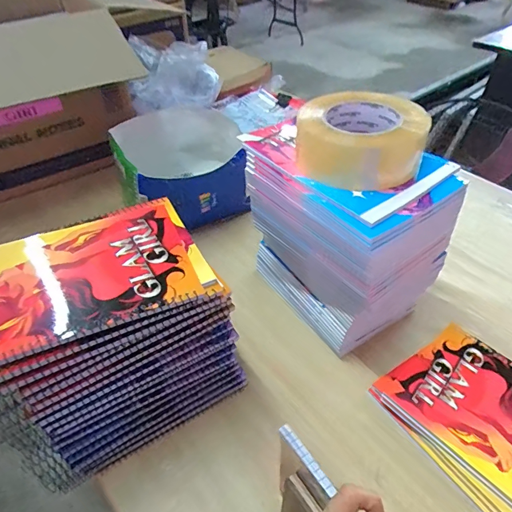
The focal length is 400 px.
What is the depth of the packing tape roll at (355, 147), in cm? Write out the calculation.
Opposite edges: (295, 139), (427, 139)
Real size ≈ 13.8 cm
Size in pixels = 427 - 295 = 132 px
Distance = focal length * real size / size in pixels = 400 * 13.8 / 132 = 41.8 cm
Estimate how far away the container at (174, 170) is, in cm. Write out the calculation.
Opposite edges: (111, 151), (245, 152)
Real size ≈ 23.3 cm
Size in pixels = sqrt((245 - 111)^2 + (152 - 151)^2) = 134 px
Distance = focal length * real size / size in pixels = 400 * 23.3 / 134 = 69.6 cm
